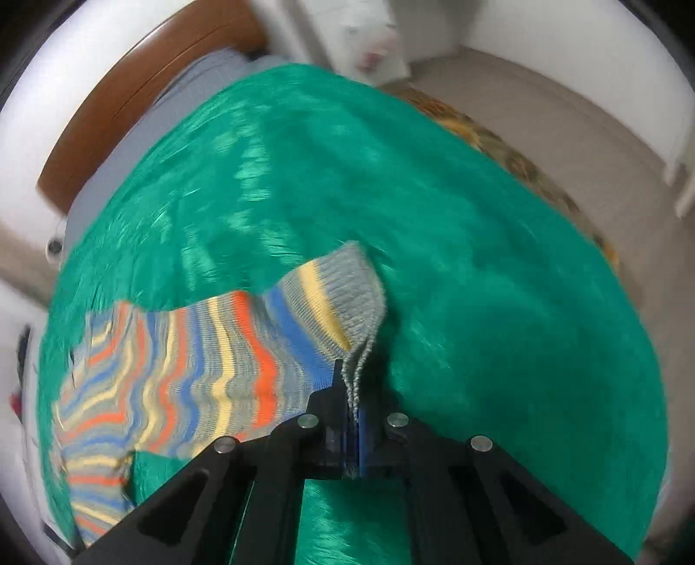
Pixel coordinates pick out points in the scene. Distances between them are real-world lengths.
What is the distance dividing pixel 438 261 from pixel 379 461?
94 millimetres

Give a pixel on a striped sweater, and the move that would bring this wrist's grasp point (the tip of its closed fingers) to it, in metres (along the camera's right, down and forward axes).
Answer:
(209, 369), offset (-0.091, 0.009, 0.020)

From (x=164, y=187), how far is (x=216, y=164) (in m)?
0.166

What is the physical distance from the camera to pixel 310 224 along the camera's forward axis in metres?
0.161

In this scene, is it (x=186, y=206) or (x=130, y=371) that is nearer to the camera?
(x=130, y=371)

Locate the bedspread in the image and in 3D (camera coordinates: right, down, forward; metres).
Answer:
(477, 260), at (0.063, -0.018, 0.122)

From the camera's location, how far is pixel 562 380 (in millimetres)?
90

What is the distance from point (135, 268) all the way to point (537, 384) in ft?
1.350

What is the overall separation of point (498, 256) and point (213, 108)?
69.5cm

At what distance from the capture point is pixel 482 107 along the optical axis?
99.0 centimetres

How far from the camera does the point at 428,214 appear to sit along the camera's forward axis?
14.4 centimetres

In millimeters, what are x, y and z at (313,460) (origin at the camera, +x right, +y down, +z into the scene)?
(-11, 48, 67)

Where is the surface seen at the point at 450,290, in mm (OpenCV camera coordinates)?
(45, -3, 117)

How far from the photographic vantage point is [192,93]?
74.2 centimetres

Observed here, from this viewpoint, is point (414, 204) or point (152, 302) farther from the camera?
point (152, 302)

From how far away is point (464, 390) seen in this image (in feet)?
0.327

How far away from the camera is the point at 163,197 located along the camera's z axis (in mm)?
310

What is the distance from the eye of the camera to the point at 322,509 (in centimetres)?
9.8
